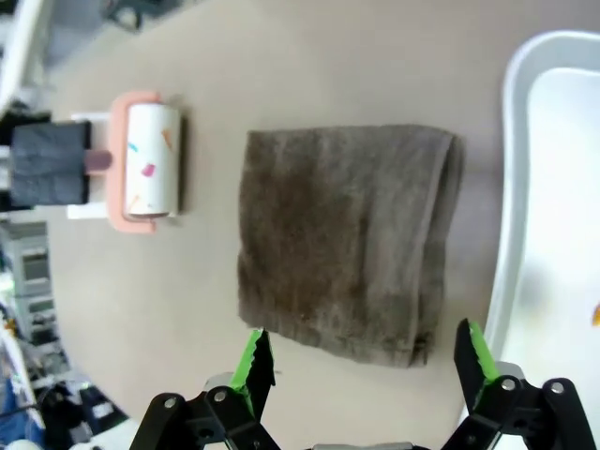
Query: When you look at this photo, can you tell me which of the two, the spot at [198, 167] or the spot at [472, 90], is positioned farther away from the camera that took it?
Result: The spot at [198, 167].
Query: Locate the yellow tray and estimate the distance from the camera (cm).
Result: Not in view.
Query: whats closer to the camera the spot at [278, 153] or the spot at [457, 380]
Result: The spot at [457, 380].
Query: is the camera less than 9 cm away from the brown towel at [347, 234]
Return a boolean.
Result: False
